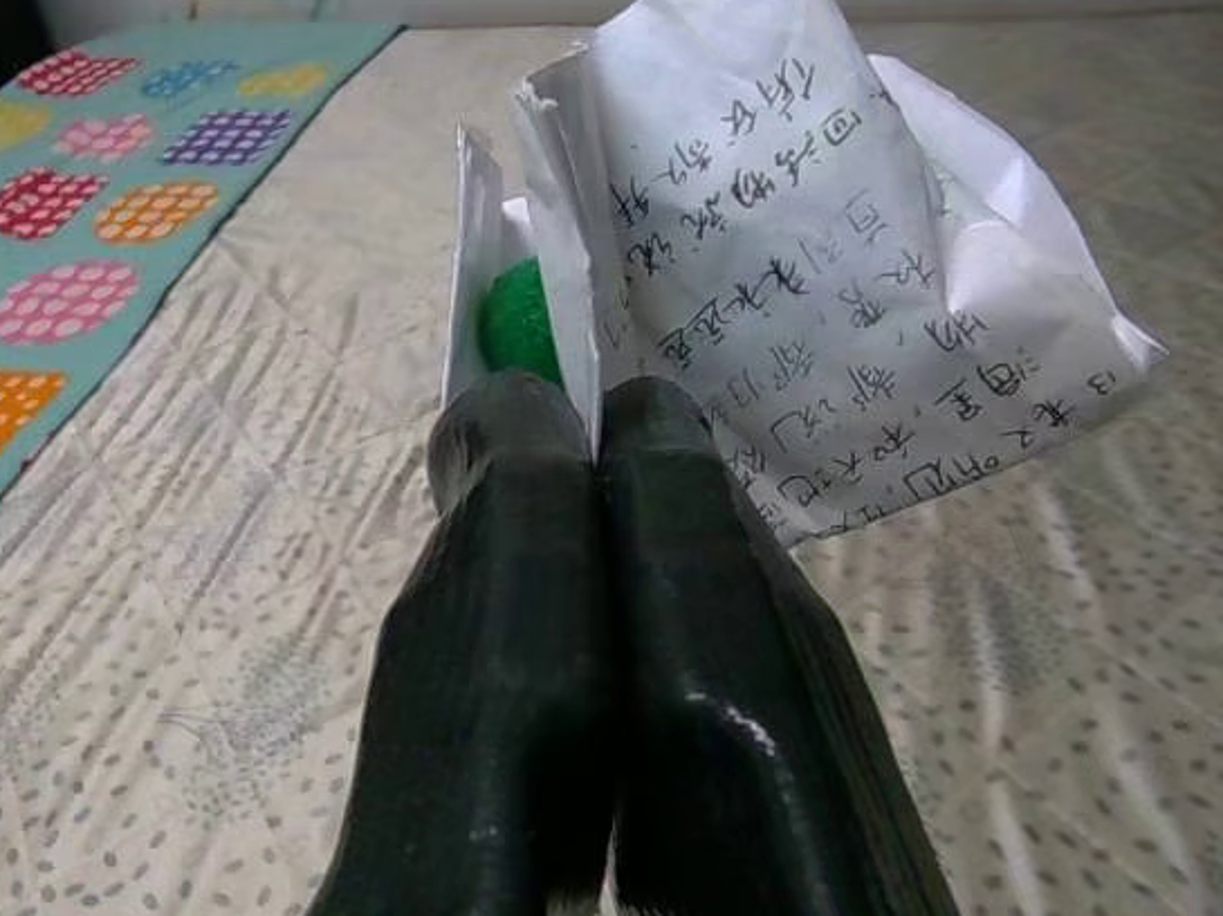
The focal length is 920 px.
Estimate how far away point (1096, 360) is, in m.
0.099
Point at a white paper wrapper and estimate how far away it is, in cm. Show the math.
Pixel: (782, 225)
Endpoints: (596, 34), (965, 484)
Apparent size = √((965 − 596)² + (484 − 34)²) = 582 px
Physical size ≈ 7.4 cm
Depth = focal length × physical size ÷ apparent size = 920 × 7.4 ÷ 582 = 11.7 cm
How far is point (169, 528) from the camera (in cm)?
58.2
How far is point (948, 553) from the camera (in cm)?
51.2
